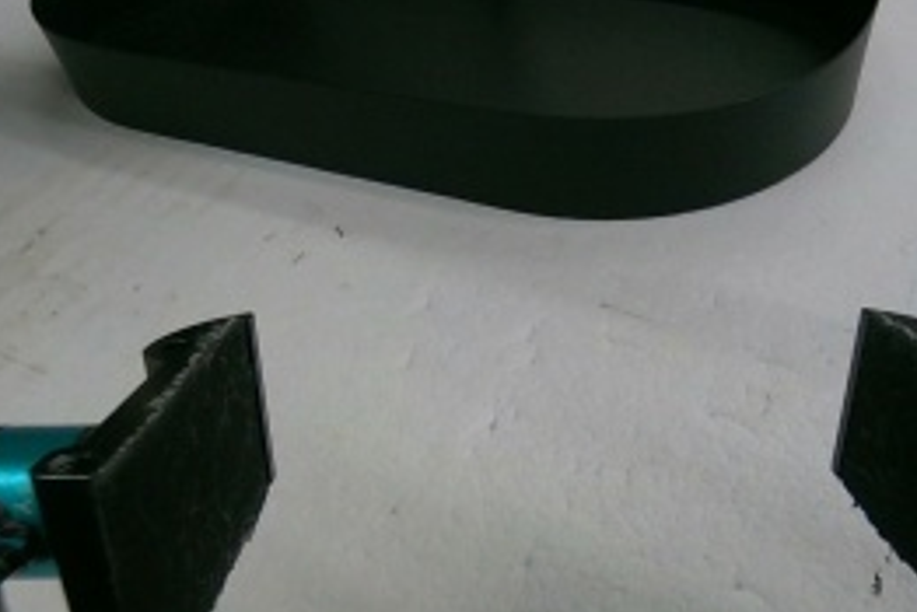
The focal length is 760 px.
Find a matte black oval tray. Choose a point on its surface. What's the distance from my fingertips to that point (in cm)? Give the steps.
Where the fingertips would meet: at (552, 442), depth ≈ 11.2 cm
Matte black oval tray: at (551, 96), depth ≈ 24.5 cm
Ahead = object depth - fingertip depth = 24.5 - 11.2 = 13.3 cm
Right of the fingertips ≈ 1.0 cm
Down from the fingertips ≈ -10.4 cm
Straight-line distance = √(ahead² + right² + down²) = √(13.3² + 1.0² + (-10.4)²) = 16.9 cm
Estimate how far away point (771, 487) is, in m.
0.145
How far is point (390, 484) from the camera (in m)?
0.154
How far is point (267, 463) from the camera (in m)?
0.106
